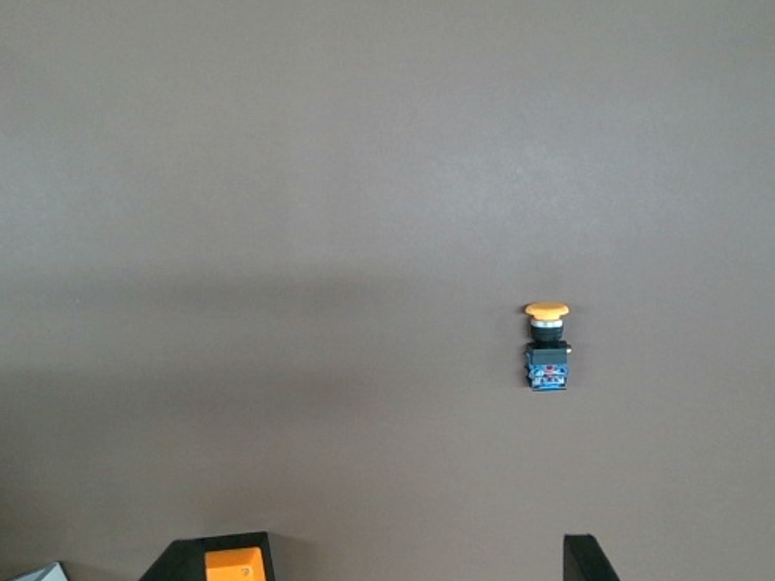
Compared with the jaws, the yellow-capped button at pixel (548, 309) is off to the right.
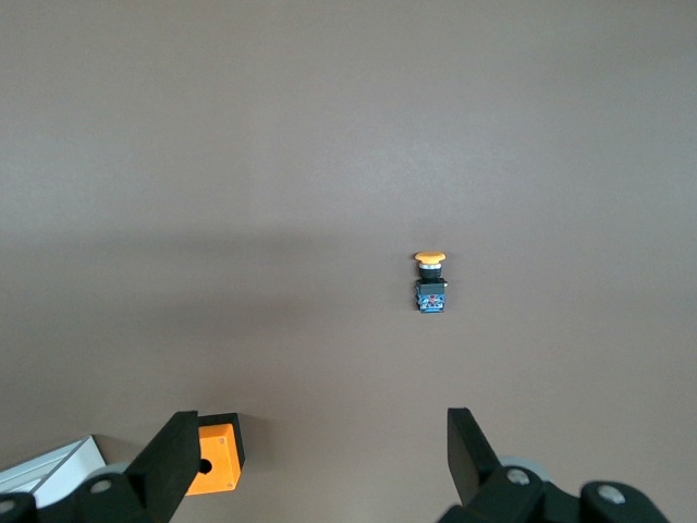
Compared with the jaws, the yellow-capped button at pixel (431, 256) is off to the right.
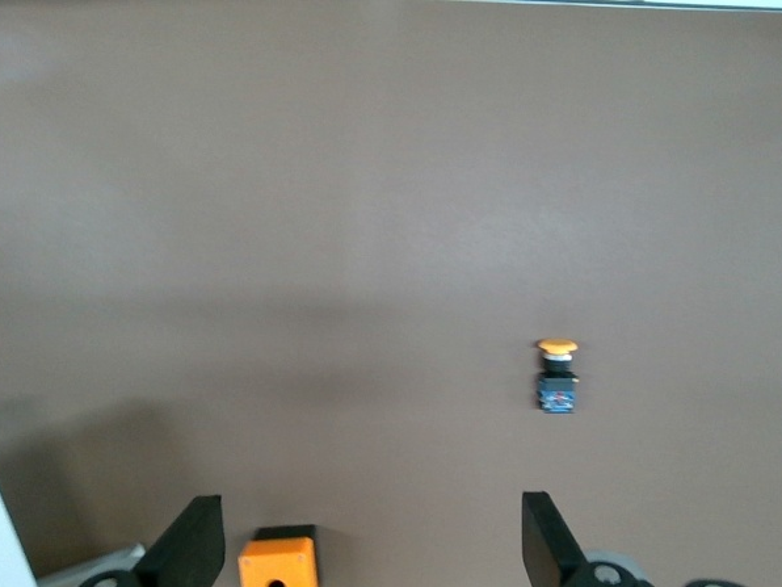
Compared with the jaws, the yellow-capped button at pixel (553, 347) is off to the right.
